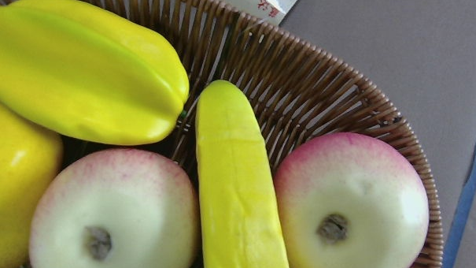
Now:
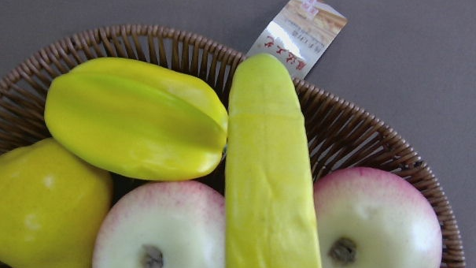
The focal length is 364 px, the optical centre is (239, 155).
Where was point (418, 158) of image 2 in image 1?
[398, 114]
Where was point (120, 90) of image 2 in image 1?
[64, 27]
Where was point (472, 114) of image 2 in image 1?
[451, 72]
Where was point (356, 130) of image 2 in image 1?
[333, 83]
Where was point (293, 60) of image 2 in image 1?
[266, 6]
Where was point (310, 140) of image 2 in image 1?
[283, 97]
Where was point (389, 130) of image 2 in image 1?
[369, 83]
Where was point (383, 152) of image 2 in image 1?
[361, 108]
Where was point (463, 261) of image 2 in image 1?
[439, 221]
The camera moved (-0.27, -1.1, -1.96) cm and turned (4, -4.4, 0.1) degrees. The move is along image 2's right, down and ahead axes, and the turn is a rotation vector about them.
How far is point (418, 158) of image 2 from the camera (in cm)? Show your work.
Match in image 1: (398, 114)
Lens distortion: small
Corrected for the turn = (398, 114) rotated by (-4, 4.4, -0.1) degrees = (431, 138)
Parallax in y = 138 - 158 = -20 px
Pixels from centre = 138 - 155 = -17 px
Depth = (focal length · move down - pixels from centre · move ahead) / parallax = (364 · (-1.1) - (-17) · (-1.96)) / (-20) = (-400.4 - 33.32) / (-20) = -433.72 / (-20) = 21.7 cm
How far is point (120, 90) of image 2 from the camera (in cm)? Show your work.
Match in image 1: (64, 27)
Lens distortion: small
Corrected for the turn = (64, 27) rotated by (-4, 4.4, -0.1) degrees = (100, 59)
Parallax in y = 59 - 90 = -31 px
Pixels from centre = 59 - 155 = -96 px
Depth = (focal length · move down - pixels from centre · move ahead) / parallax = (364 · (-1.1) - (-96) · (-1.96)) / (-31) = (-400.4 - 188.16) / (-31) = -588.56 / (-31) = 19.0 cm
